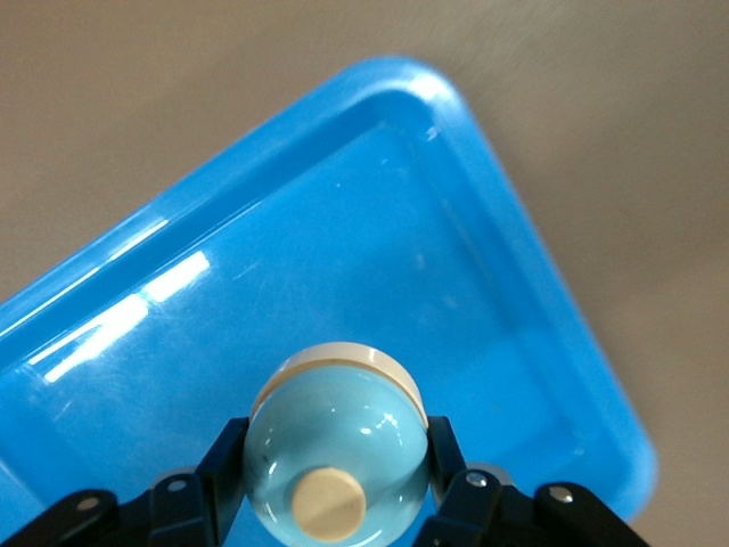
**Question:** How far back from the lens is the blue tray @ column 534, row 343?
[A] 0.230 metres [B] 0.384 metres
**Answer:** A

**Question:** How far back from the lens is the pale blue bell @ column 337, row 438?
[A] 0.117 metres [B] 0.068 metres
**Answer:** A

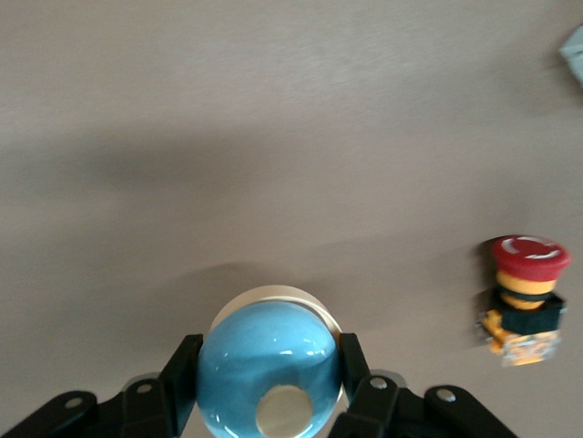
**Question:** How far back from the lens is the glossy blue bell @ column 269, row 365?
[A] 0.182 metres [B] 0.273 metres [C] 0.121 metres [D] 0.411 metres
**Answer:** C

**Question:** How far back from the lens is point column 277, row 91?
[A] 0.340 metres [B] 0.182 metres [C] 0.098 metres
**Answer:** B

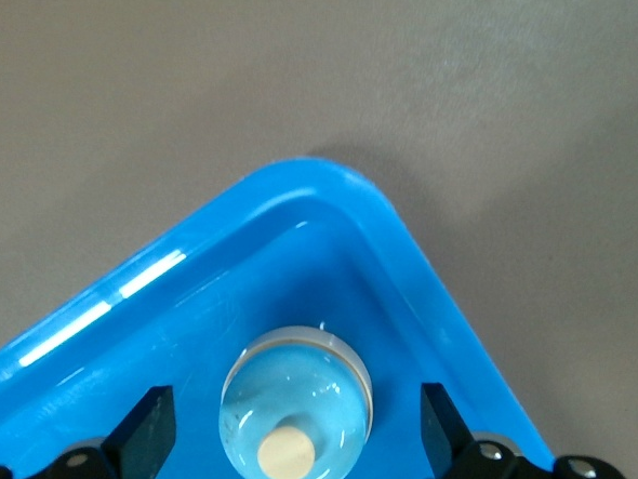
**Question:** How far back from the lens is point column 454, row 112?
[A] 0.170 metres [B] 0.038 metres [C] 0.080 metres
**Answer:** A

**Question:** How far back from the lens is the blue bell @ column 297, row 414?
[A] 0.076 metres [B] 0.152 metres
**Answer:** B

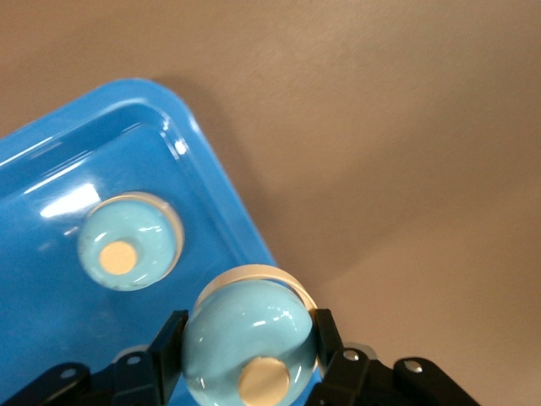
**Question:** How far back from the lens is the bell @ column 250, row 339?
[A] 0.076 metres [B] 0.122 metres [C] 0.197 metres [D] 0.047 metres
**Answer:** B

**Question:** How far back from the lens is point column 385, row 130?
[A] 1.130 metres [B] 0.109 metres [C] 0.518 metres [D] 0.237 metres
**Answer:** D

